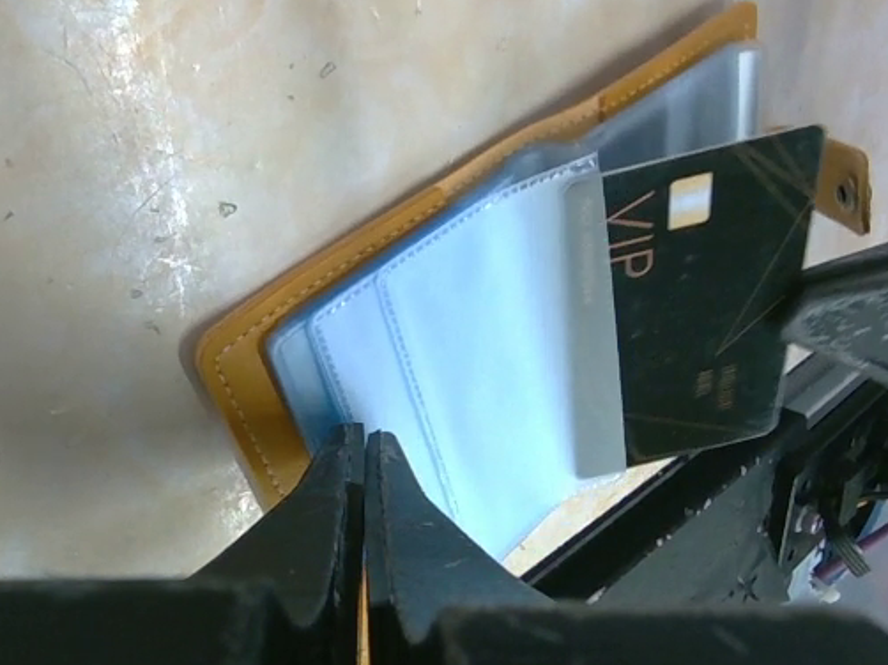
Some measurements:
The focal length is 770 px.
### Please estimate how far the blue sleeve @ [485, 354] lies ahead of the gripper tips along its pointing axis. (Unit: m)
Roughly 0.022 metres.

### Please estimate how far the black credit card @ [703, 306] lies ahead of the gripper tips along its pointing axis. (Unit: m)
Roughly 0.036 metres.

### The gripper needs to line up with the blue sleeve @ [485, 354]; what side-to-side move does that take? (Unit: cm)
Should be 2.6 centimetres to the right.

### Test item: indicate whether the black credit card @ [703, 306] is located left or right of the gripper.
Pretty sure it's right.

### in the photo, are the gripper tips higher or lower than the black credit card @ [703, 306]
The gripper tips are lower in the photo.

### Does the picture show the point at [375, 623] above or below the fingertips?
In the picture, the point at [375, 623] is below the fingertips.

